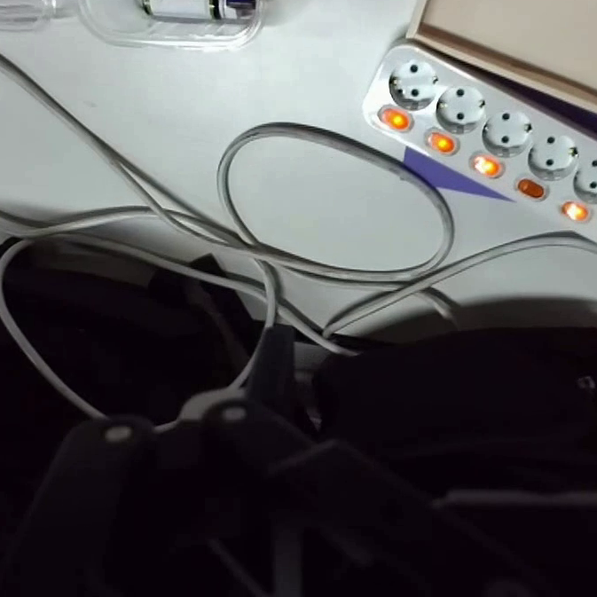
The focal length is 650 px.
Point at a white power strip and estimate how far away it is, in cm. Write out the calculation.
Pixel: (593, 192)
Endpoints: (526, 204), (569, 123)
Apparent span = sqrt((569 - 526)**2 + (204 - 123)**2) = 92 px
Actual span ~ 7.2 cm
Depth = focal length * actual span / apparent span = 650 * 7.2 / 92 = 50.9 cm
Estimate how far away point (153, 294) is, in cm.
65.9
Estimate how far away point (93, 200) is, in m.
0.64
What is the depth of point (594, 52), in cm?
51.1
